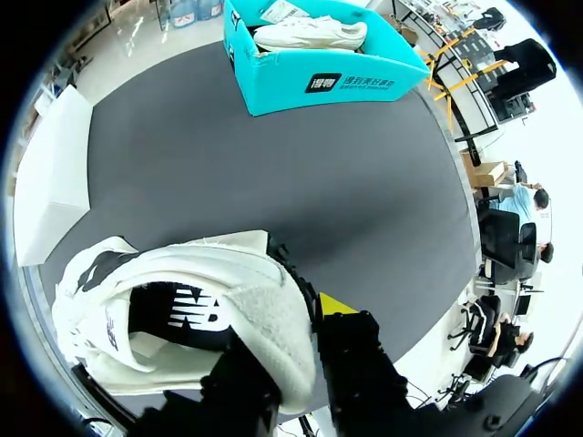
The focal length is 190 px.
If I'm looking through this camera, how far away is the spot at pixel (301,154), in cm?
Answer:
Roughly 33.2 centimetres.
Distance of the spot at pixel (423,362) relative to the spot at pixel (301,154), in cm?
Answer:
Roughly 250.0 centimetres.
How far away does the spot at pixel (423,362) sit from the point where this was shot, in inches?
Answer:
Roughly 57.7 inches.
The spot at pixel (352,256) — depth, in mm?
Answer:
Roughly 354 millimetres.
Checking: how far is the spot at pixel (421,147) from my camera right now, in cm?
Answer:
Roughly 43.2 centimetres.
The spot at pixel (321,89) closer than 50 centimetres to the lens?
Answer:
Yep.
